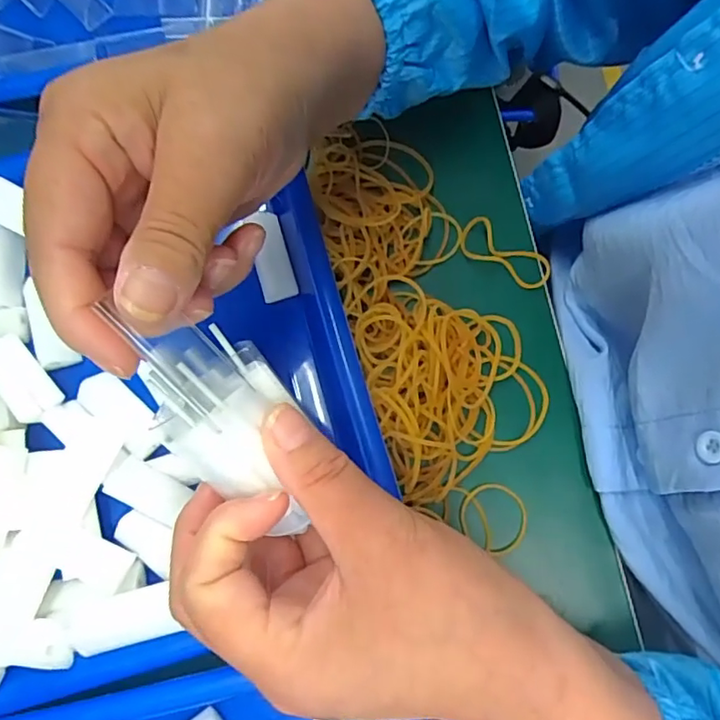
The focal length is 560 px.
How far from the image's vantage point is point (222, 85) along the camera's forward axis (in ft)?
0.541

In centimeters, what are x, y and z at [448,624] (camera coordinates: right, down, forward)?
(2.6, 7.8, 16.5)

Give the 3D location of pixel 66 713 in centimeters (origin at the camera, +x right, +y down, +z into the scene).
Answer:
(-12.0, 14.5, 23.1)

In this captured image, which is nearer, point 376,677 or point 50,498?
point 376,677

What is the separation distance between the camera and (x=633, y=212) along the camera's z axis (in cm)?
23.2

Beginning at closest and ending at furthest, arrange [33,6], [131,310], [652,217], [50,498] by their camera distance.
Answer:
[131,310]
[652,217]
[50,498]
[33,6]

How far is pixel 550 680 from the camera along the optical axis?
0.565 ft

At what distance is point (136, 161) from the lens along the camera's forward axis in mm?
167

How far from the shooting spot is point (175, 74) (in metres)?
0.163

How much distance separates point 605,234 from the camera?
0.813 feet

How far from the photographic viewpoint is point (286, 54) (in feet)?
0.607

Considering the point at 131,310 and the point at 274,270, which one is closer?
the point at 131,310

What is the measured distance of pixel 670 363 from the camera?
0.226m

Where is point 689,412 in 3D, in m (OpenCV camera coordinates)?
(0.134, 0.021, 0.228)

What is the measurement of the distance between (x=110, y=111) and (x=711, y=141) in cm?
19.5

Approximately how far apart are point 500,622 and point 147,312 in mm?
138

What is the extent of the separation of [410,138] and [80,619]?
28.1 centimetres

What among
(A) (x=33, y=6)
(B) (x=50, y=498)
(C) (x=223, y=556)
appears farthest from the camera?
(A) (x=33, y=6)

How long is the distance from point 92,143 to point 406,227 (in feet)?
0.559

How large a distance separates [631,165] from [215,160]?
0.167 meters

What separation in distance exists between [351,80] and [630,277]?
140mm

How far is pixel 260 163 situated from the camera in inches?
6.78

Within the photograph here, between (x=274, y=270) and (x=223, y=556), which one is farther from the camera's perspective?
(x=274, y=270)
